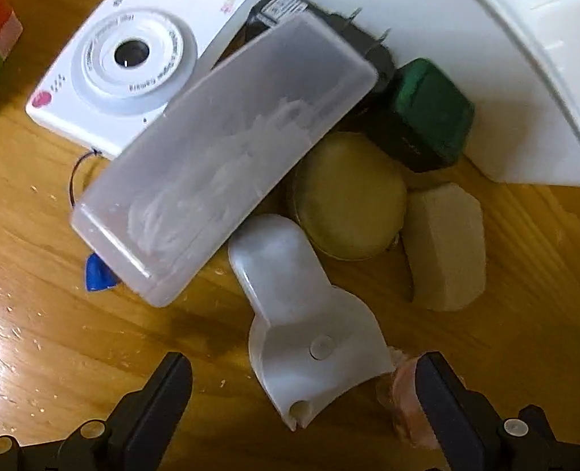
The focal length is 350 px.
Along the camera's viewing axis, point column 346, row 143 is 13.7 cm out.
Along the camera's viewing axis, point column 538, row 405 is 23.0 cm out.
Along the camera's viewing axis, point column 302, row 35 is 8.6 cm out.
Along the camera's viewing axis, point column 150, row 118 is 10.6 cm out.
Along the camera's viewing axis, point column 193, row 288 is 13.3 cm out.
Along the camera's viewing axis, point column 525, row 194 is 20.7 cm out.
